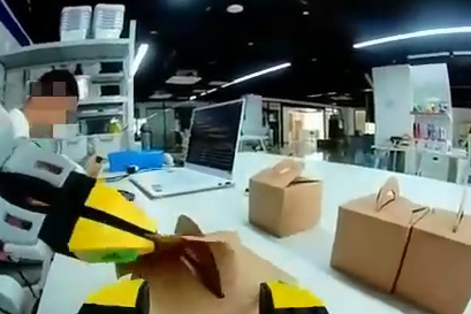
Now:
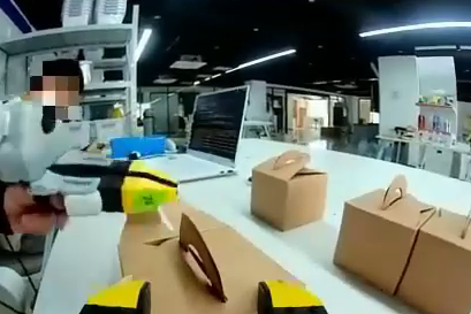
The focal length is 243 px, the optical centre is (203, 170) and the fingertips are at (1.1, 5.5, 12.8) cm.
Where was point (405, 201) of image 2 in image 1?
[398, 203]
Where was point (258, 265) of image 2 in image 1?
[258, 268]
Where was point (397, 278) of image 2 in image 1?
[394, 276]
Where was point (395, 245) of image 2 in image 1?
[389, 244]
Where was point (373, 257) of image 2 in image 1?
[369, 256]
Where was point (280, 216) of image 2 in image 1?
[277, 223]
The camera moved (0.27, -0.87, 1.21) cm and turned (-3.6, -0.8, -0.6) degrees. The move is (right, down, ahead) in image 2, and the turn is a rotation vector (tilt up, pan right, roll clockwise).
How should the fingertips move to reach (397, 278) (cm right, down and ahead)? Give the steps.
Match in image 1: (394, 276)
Lens distortion: too large to triangulate
Depth ~ 17.0 cm
Right of the camera ~ 19.9 cm
Down from the camera ~ 11.1 cm
From the fingertips = (right, down, depth) - fingertips = (19.9, 11.1, 17.0) - (1.1, 5.5, 12.8) = (18.8, 5.6, 4.2) cm
Between the fingers? no
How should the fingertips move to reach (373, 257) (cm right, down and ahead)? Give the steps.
Match in image 1: (369, 256)
Lens distortion: large, but it has little effect on this depth
With the camera's turn undone = (369, 256) rotated by (3.6, 0.8, 0.6) degrees = (370, 242)
Disparity in y = 242 - 257 = -15 px
Pixels from centre = 242 - 170 = 72 px
Depth = (focal length * move down - pixels from centre * move ahead) / disparity = (243 * (-0.87) - 72 * 1.21) / (-15) = (-211.41 - 87.12) / (-15) = -298.53 / (-15) = 19.9 cm
Right of the camera ~ 18.0 cm
Down from the camera ~ 9.2 cm
From the fingertips = (right, down, depth) - fingertips = (18.0, 9.2, 19.9) - (1.1, 5.5, 12.8) = (16.9, 3.7, 7.1) cm
Between the fingers? no
